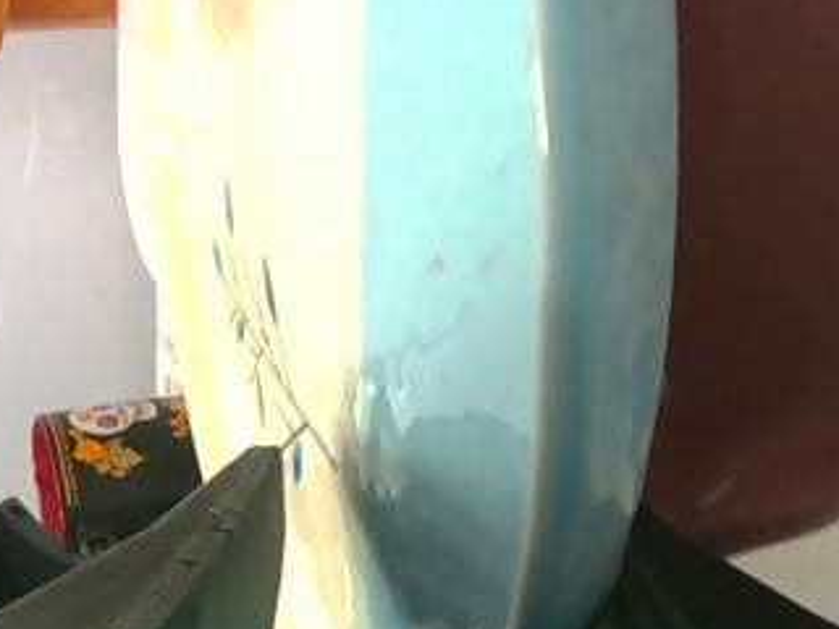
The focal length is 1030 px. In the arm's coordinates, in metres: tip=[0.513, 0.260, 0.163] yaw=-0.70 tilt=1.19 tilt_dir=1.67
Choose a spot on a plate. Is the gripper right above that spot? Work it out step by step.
Plate: at (478, 302)
Where the gripper would land: (413, 466)
Offset right in the image ≈ 0.047 m
Offset up in the image ≈ 0.031 m
Image right, in the arm's axes = (cos(yaw), sin(yaw)) = (cos(-0.70), sin(-0.70)) = (0.765, -0.644)
Image up, in the arm's axes = (-sin(yaw), cos(yaw)) = (0.644, 0.765)
Move = offset right × image right + offset up × image up = 0.047 × (0.765, -0.644) + 0.031 × (0.644, 0.765) = (0.056, -0.007) m
Goal = tip + move = (0.513, 0.260) + (0.056, -0.007) = (0.569, 0.253) m
Distance to move = √(0.056² + (-0.007)²) = 0.056 m
Lined up (within 0.02 m)? 0.056 ≥ 0.02, so no
